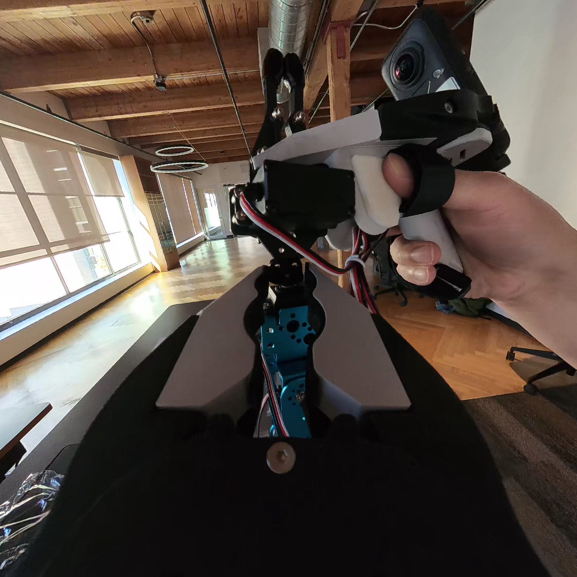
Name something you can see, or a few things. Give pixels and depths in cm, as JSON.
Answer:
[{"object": "timber ceiling", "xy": [109, 47], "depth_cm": 301.3}, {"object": "black servo", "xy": [309, 196], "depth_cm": 10.8}]

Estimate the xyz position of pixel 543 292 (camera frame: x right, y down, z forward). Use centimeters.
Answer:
(16.3, 0.3, 15.5)

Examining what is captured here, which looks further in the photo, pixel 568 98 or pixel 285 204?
pixel 568 98

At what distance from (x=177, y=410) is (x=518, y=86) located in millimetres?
3356

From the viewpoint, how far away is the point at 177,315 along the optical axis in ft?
3.234

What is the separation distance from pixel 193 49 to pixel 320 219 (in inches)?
175.42

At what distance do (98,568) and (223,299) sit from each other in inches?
3.01

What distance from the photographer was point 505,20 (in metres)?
2.120

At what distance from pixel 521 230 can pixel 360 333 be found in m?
0.128

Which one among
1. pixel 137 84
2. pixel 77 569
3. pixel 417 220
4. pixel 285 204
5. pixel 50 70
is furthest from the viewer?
pixel 137 84

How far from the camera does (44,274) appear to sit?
3690mm

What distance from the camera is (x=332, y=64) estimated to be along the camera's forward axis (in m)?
2.363

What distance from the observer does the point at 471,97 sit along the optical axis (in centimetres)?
12.5

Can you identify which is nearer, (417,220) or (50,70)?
(417,220)

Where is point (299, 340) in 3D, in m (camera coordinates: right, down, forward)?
(0.007, 0.031, 0.148)

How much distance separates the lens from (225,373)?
7.2cm

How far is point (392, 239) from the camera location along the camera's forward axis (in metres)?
0.194

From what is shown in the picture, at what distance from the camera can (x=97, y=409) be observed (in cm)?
54.1
